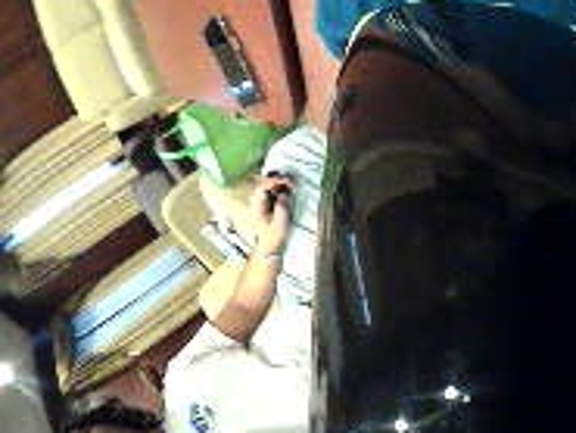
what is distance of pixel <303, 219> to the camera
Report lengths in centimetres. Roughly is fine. The depth is 44 cm.
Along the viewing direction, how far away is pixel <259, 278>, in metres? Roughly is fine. Roughly 0.53 m from the viewpoint.
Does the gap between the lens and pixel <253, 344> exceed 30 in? No.
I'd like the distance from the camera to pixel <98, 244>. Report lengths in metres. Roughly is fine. That's 3.19 m.
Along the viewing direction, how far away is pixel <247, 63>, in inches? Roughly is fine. I'd estimate 11 in.
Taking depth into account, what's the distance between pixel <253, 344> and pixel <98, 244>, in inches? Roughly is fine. Straight line: 152 in.
